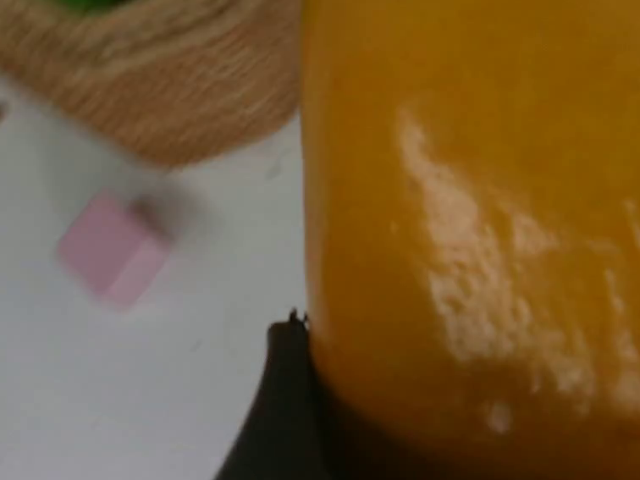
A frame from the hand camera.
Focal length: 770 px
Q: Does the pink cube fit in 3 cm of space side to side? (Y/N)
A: N.
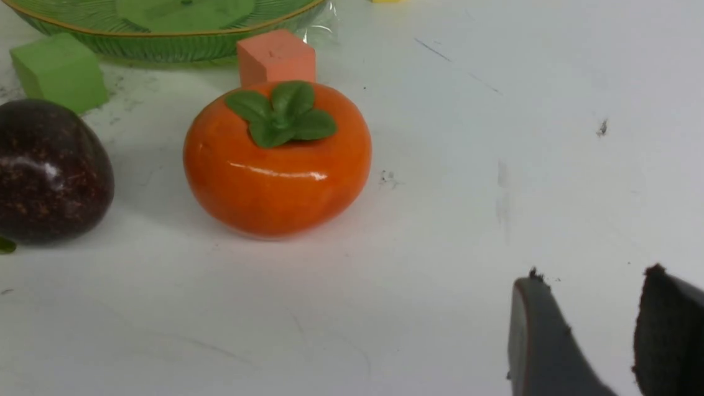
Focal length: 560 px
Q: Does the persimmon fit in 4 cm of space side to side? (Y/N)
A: N.
